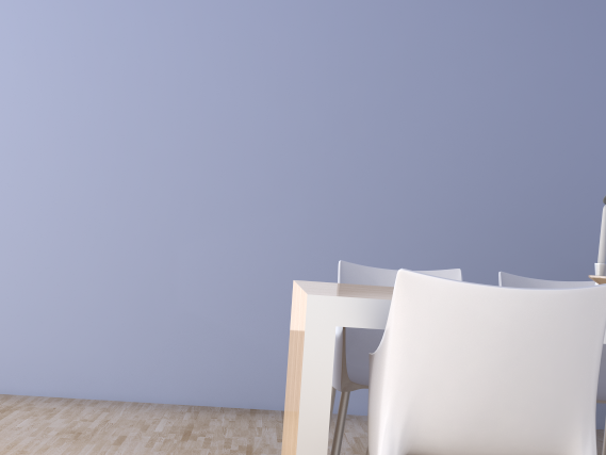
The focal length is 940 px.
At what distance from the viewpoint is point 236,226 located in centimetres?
479

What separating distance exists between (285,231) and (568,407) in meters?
3.01

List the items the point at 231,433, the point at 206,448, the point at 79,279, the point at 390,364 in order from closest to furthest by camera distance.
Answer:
the point at 390,364 → the point at 206,448 → the point at 231,433 → the point at 79,279

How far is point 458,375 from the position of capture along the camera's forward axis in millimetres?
1836

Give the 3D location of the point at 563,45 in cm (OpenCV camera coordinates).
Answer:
(134, -93, 488)

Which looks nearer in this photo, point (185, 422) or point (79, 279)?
point (185, 422)

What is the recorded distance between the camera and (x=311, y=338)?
2085 mm

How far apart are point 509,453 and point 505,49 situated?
334cm

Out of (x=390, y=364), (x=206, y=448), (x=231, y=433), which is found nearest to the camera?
(x=390, y=364)

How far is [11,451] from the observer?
137 inches

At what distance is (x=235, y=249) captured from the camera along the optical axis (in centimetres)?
478

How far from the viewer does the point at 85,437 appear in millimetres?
3819

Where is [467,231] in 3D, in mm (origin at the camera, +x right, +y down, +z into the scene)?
(842, 22, 4837)

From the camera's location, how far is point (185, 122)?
4.79 meters

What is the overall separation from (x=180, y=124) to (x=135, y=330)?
1.06 metres

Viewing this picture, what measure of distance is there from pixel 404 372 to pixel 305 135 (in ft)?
9.98

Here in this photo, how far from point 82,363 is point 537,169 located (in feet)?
8.25

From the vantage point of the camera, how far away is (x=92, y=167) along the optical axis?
477 centimetres

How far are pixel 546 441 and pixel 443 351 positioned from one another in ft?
0.96

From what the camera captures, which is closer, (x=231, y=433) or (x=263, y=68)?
(x=231, y=433)

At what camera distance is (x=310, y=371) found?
208 centimetres

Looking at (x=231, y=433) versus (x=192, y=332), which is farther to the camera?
(x=192, y=332)

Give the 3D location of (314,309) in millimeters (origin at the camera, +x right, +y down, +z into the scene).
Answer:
(26, 182, 2088)
